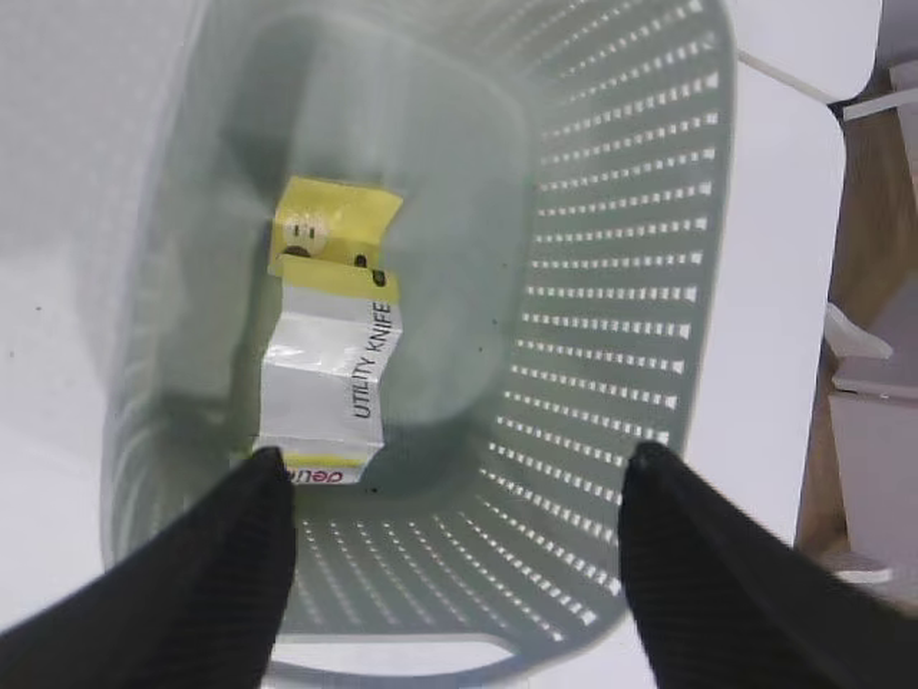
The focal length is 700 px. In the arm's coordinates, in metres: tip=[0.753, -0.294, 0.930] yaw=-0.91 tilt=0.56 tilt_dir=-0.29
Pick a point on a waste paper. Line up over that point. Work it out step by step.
Waste paper: at (333, 359)
Going straight down, the gripper lands at: (287, 366)
Error right in the picture ≈ 0.013 m
Error up in the picture ≈ 0.001 m
Picture right, in the arm's axes = (cos(yaw), sin(yaw)) = (cos(-0.91), sin(-0.91)) = (0.614, -0.790)
Picture up, in the arm's axes = (-sin(yaw), cos(yaw)) = (0.790, 0.614)
Move = error right · picture right + error up · picture up = 0.013 · (0.614, -0.790) + 0.001 · (0.790, 0.614) = (0.009, -0.010) m
Goal = tip + move = (0.753, -0.294) + (0.009, -0.010) = (0.762, -0.304) m
Distance to move = √(0.009² + (-0.010)²) = 0.013 m
Lined up already (within 0.02 m)? 0.013 < 0.02, so yes
